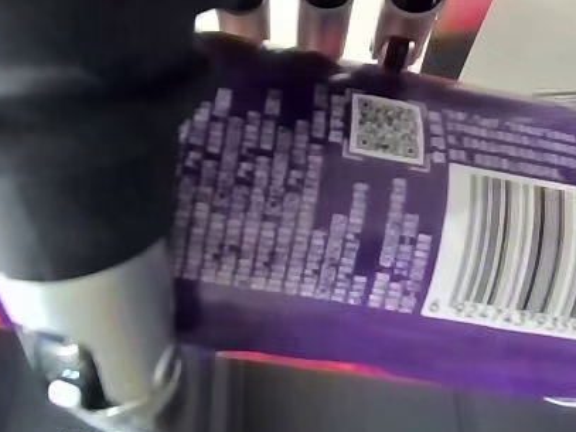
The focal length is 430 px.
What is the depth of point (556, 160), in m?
0.10
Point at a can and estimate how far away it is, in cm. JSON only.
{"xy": [404, 225], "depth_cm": 9.0}
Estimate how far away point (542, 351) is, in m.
0.10
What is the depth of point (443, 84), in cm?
10.9
